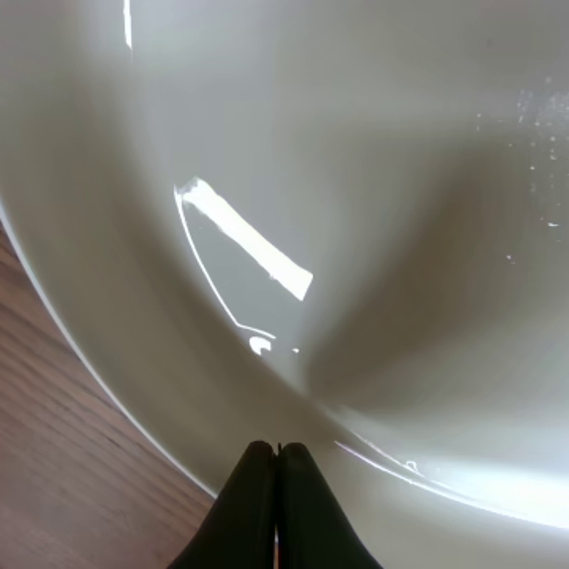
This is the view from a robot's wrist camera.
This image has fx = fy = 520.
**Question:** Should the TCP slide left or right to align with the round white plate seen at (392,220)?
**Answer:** That's right.

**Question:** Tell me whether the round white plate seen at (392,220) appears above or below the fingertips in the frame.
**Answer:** In the frame, the round white plate seen at (392,220) is above the fingertips.

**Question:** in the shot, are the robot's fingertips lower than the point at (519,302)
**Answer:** Yes.

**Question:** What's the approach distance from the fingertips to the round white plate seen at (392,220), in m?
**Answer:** 0.014 m from the fingertips.

